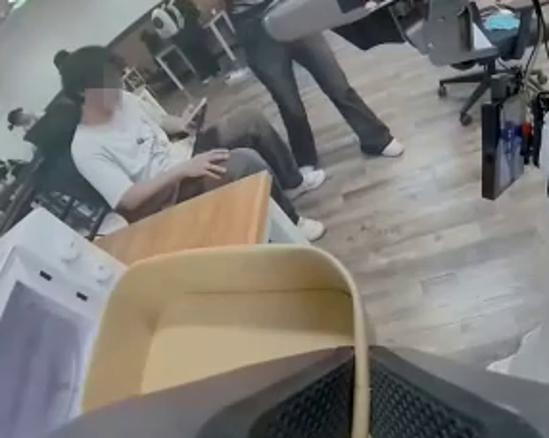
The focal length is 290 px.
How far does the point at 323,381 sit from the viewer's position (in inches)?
3.42

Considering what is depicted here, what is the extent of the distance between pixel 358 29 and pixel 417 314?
992mm

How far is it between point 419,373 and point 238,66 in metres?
4.332

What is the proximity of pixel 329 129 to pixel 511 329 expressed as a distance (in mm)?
1555

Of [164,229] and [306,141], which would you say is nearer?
[164,229]

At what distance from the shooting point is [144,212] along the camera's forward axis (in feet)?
4.037

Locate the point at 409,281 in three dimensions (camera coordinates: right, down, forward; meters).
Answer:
(0.509, 0.248, 1.016)

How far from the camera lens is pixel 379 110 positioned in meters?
1.703

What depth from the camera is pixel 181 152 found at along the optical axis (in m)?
1.284

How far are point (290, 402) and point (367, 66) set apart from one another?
2529mm

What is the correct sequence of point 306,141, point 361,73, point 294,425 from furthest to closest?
point 361,73
point 306,141
point 294,425

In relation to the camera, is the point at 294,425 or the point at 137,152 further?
the point at 137,152

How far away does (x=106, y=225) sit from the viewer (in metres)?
1.515

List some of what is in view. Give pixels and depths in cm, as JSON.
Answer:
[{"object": "tub", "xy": [217, 327], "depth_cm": 18.0}]

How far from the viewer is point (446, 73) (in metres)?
1.558

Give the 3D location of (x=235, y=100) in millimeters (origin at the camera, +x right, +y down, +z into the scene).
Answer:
(-469, -1287, 3144)

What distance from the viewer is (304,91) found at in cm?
235.1

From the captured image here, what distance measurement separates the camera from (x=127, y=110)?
125.8 centimetres
